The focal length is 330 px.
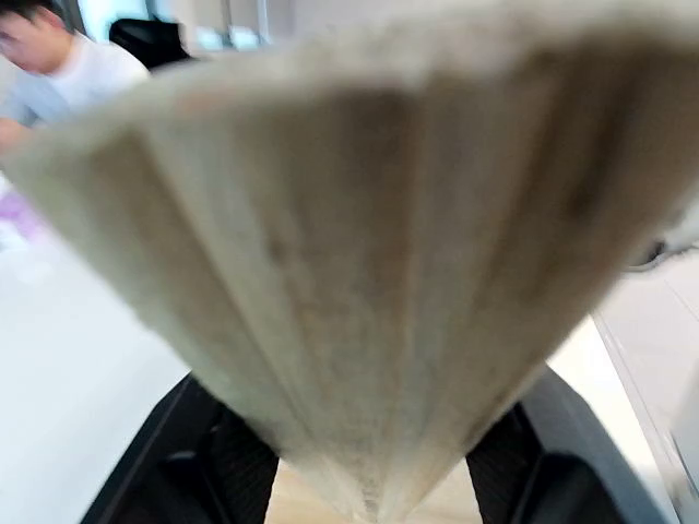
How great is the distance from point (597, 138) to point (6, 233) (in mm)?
798

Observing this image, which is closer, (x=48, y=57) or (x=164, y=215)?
(x=164, y=215)

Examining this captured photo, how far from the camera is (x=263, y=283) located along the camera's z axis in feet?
0.13

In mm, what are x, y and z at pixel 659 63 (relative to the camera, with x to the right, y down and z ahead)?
(29, -22, 32)

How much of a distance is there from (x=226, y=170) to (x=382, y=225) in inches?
0.66

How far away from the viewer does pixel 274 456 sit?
0.08 meters

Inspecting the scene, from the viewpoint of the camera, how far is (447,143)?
0.107ft

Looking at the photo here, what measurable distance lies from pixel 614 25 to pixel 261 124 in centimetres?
3.5

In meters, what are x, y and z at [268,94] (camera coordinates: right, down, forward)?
(-0.008, -0.017, 0.030)

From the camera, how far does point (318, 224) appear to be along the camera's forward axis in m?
0.04

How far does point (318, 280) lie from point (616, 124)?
0.113 ft

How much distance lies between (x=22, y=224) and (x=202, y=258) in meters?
0.76

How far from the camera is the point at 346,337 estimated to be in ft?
0.15

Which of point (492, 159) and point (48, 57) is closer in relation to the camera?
point (492, 159)

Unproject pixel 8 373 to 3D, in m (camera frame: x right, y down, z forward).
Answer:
(-0.370, 0.094, 0.341)

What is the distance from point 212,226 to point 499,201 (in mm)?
31

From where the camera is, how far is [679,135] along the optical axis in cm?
3.3

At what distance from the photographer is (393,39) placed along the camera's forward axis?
32 millimetres

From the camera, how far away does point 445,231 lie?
3.7cm

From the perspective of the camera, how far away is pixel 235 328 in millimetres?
46
